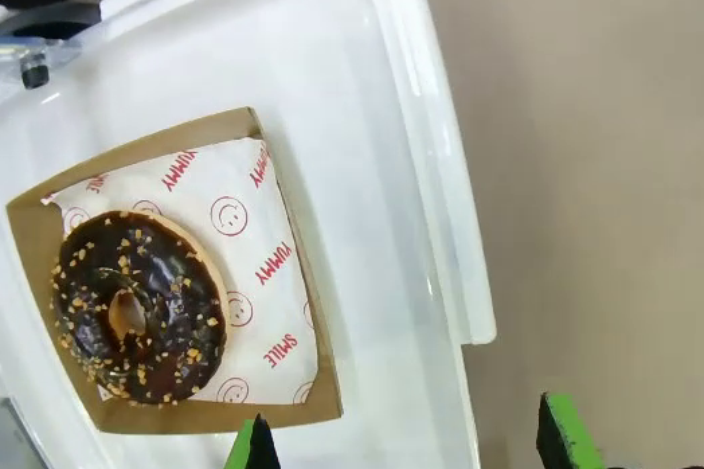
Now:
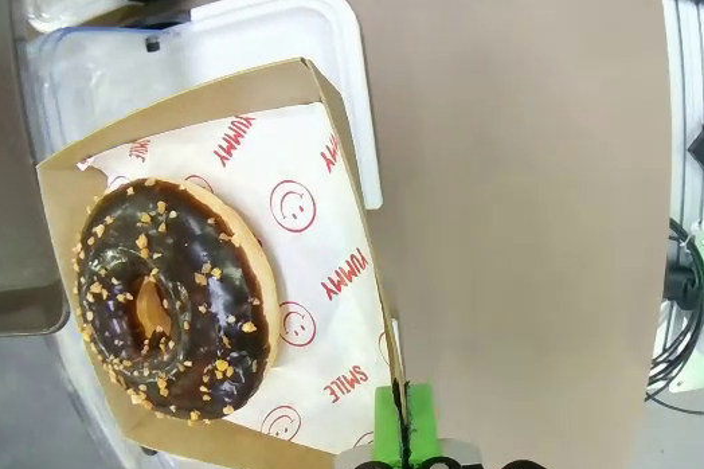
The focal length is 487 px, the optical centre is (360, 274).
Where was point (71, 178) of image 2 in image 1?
moved
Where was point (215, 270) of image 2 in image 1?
moved
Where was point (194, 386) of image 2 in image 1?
moved
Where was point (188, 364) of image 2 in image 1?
moved
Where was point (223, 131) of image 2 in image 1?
moved
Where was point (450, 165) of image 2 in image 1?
[601, 242]
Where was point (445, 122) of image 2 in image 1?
[590, 165]
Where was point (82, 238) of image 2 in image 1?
moved
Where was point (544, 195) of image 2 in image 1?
out of view
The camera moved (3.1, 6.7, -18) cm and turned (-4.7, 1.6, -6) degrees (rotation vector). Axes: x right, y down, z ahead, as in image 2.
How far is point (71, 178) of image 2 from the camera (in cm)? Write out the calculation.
In image 1: it moved, so can't triangulate
Estimated depth ≈ 17.0 cm
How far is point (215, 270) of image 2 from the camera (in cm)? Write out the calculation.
In image 1: it moved, so can't triangulate
Estimated depth ≈ 14.4 cm
